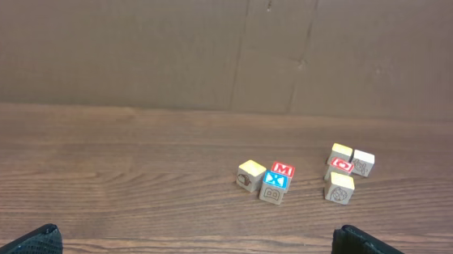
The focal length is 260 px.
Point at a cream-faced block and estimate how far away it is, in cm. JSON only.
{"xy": [364, 158], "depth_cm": 43.0}
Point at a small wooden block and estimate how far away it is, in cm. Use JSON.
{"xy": [338, 191], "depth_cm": 36.6}
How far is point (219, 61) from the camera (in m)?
0.582
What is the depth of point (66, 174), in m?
0.381
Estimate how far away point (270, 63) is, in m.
0.591
